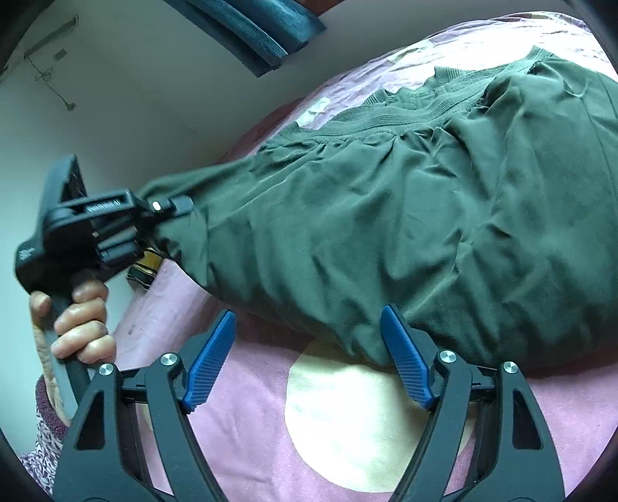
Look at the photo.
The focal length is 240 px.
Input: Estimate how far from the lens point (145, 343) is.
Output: 0.336 m
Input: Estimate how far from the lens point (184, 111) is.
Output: 0.880 m
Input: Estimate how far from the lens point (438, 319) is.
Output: 0.093 m
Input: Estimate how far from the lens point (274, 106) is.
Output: 0.773 m
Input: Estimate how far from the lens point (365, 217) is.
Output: 0.131 m
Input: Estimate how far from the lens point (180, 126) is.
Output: 0.958 m
